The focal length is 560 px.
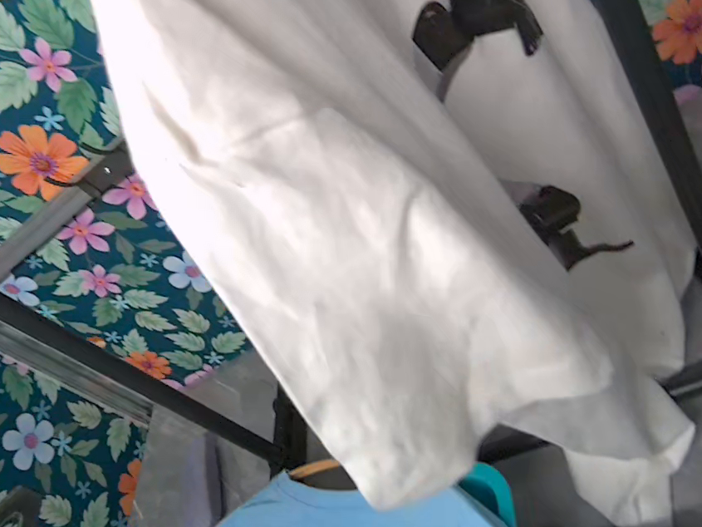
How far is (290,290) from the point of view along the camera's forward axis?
216mm

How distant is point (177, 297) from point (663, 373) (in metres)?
0.70

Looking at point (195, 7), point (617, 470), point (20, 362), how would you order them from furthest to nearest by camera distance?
point (20, 362), point (617, 470), point (195, 7)

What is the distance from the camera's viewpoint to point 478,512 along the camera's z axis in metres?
0.48

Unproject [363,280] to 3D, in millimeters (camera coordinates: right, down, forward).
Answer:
(5, 6, 221)

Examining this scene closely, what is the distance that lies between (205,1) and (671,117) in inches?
12.50

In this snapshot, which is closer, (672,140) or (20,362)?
(672,140)

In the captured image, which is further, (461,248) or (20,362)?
(20,362)

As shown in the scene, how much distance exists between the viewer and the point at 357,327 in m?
0.22

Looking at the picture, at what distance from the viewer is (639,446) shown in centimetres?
42.6

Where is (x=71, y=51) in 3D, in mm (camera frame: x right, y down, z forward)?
(-322, -228, 617)

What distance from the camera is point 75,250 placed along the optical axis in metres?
0.85

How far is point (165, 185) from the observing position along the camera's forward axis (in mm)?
201

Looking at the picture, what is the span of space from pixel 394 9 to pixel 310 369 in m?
0.19

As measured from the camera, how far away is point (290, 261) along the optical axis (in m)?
0.21

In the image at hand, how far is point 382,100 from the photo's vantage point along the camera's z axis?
0.767 ft

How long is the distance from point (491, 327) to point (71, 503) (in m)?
0.98

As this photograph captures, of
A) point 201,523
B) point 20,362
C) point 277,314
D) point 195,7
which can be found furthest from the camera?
point 20,362

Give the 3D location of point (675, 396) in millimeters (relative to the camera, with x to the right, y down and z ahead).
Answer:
(292, 111, 528)

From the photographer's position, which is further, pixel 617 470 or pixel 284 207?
pixel 617 470

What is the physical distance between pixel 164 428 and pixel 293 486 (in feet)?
1.82

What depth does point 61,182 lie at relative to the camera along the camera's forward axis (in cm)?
74.7

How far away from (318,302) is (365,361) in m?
0.03
